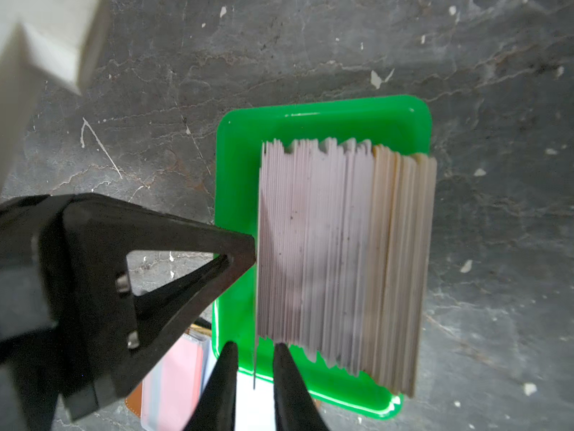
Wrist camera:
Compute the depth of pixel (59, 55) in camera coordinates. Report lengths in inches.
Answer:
Roughly 2.4 in.
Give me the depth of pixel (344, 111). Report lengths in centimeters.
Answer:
The depth is 10.9 cm.
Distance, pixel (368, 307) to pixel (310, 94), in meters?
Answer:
Around 0.117 m, point to point.
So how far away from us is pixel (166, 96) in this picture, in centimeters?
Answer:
Pixel (166, 96) sits about 17.6 cm away.
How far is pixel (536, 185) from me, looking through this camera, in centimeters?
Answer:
The depth is 13.1 cm.
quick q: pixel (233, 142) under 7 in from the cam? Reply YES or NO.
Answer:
YES
